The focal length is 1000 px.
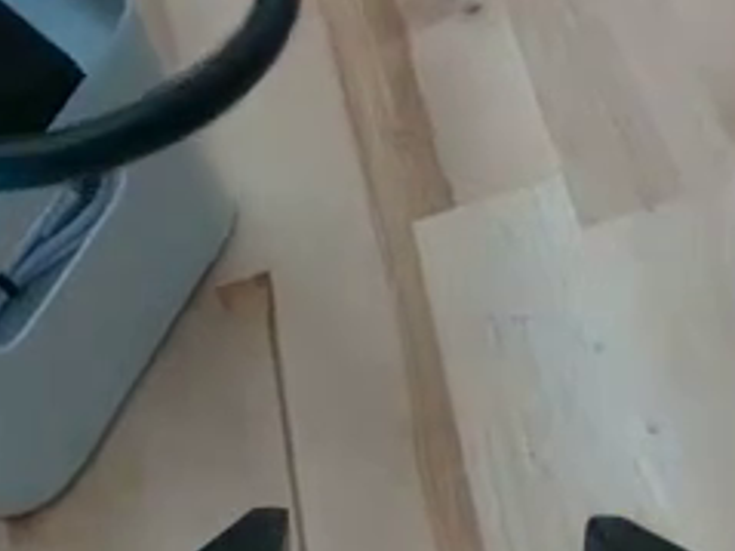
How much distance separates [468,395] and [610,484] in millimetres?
43

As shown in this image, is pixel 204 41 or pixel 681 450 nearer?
pixel 681 450

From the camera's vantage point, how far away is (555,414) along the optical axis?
0.793 feet

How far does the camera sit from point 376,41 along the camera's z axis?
331 millimetres

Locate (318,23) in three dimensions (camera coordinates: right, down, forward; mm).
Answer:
(-17, -84, 346)

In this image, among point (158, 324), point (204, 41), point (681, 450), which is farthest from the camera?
point (204, 41)

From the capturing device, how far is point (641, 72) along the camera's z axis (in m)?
0.291

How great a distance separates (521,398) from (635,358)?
29 millimetres

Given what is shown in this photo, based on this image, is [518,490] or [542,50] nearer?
[518,490]

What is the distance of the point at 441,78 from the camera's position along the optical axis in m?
0.313

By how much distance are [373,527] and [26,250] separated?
110mm

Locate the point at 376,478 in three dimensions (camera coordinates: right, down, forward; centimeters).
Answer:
(0.2, 5.1, 24.6)

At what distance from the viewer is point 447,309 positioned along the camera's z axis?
0.877 feet

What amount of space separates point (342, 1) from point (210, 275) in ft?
0.363

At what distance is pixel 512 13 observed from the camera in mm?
319

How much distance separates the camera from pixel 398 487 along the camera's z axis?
0.799ft

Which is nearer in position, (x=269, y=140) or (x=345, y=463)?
(x=345, y=463)

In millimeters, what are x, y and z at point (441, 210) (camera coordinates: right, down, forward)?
(21, -18, 286)

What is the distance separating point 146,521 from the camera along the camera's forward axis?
0.260 m

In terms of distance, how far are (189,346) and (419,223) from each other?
2.95 inches

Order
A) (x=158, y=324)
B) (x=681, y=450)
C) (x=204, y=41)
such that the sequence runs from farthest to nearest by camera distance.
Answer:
(x=204, y=41) > (x=158, y=324) > (x=681, y=450)

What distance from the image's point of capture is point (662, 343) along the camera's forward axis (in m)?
0.243

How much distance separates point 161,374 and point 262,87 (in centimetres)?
10.6
